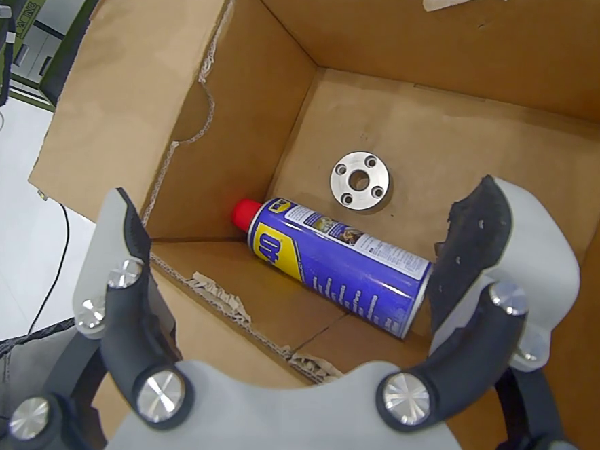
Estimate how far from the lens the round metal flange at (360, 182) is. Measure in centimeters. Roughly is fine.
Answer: 32 cm
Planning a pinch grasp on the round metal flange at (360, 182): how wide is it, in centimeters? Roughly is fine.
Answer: 6 cm
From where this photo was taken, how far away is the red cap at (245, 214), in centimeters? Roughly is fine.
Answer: 33 cm
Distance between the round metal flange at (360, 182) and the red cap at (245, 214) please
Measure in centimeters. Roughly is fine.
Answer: 12 cm
